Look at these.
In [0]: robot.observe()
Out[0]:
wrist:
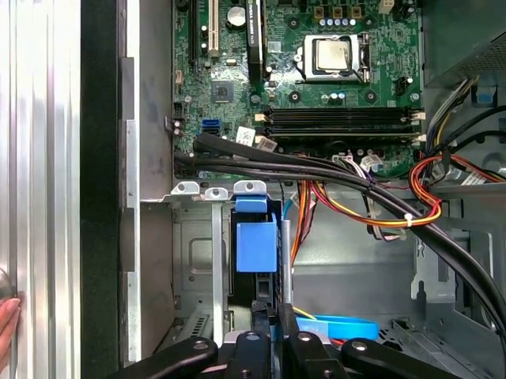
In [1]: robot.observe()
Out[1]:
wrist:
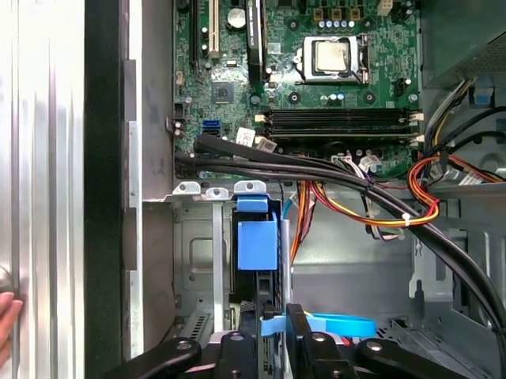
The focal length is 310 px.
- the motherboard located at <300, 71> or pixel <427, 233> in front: Pixel <427, 233>
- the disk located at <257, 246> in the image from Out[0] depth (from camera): 163 mm
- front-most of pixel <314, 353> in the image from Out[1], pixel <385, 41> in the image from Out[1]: Pixel <314, 353> in the image from Out[1]
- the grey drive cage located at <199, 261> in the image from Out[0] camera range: 316 mm
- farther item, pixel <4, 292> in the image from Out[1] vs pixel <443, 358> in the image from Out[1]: Pixel <4, 292> in the image from Out[1]
